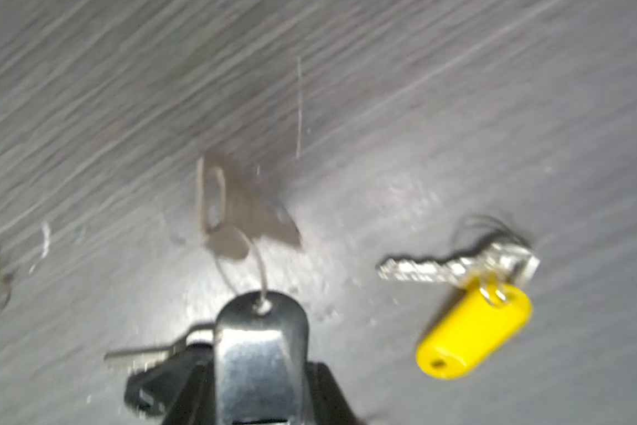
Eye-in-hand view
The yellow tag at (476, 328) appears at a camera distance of 5.3in.
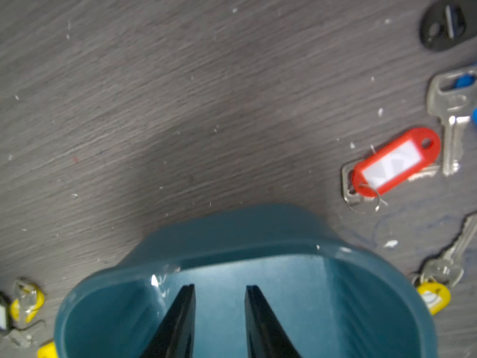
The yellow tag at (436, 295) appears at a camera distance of 5.2in.
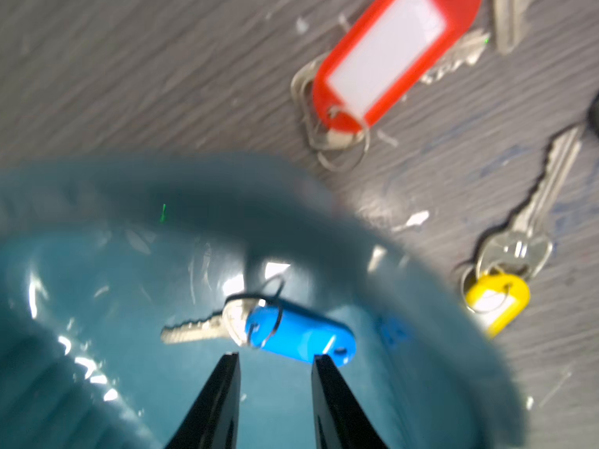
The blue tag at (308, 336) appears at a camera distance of 4.4in.
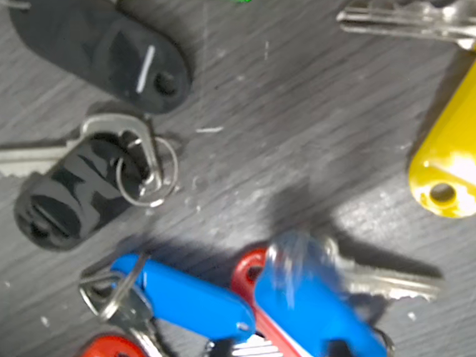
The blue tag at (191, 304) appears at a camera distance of 5.2in.
